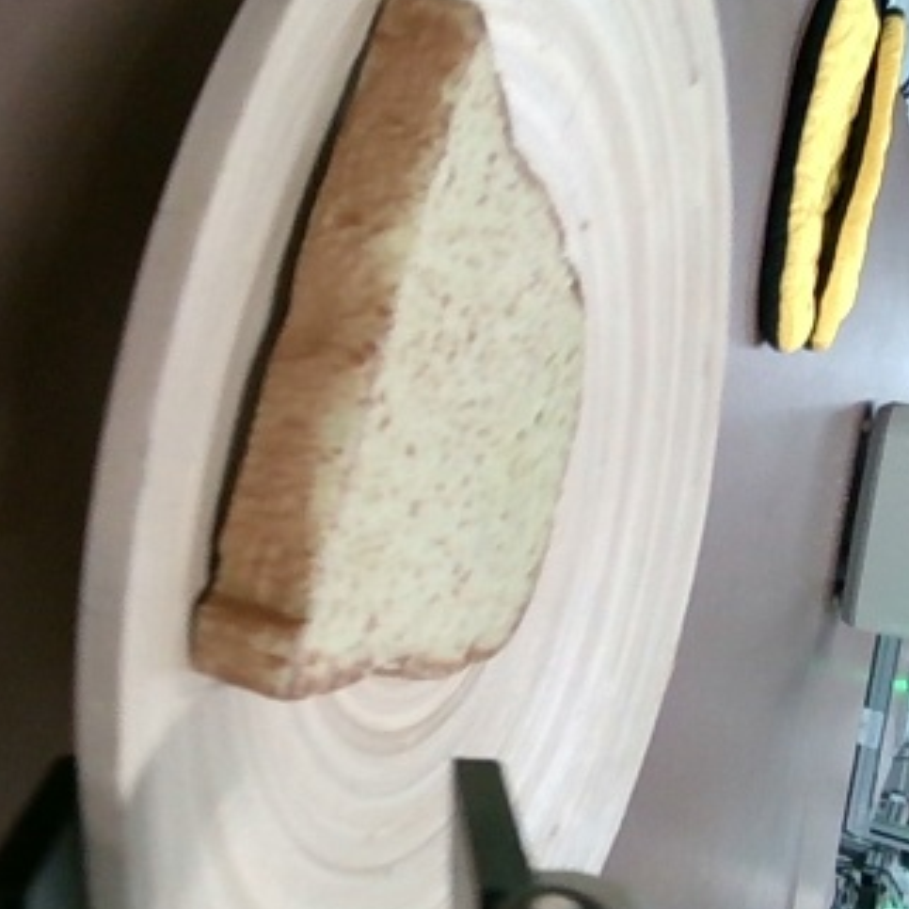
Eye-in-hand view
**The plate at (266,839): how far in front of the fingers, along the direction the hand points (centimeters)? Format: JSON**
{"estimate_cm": 3.6}

